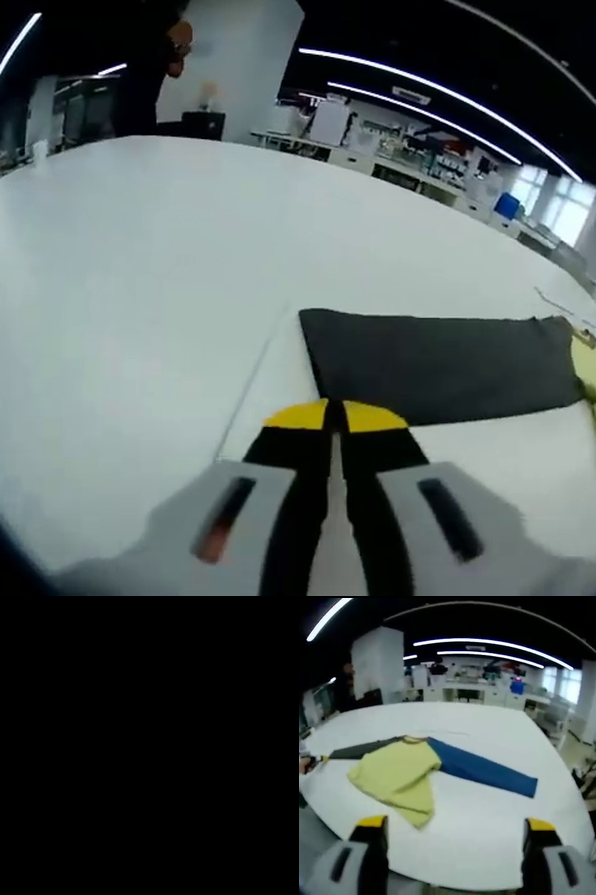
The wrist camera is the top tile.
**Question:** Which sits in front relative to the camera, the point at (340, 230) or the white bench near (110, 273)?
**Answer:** the white bench near (110, 273)

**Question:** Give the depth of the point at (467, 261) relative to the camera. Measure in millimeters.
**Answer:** 376 millimeters

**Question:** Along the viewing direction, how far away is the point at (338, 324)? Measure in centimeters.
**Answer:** 18.5 centimeters

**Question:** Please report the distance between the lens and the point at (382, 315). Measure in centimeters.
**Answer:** 20.7 centimeters

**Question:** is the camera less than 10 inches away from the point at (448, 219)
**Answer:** no

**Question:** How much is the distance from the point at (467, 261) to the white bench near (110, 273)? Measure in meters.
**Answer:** 0.492 meters

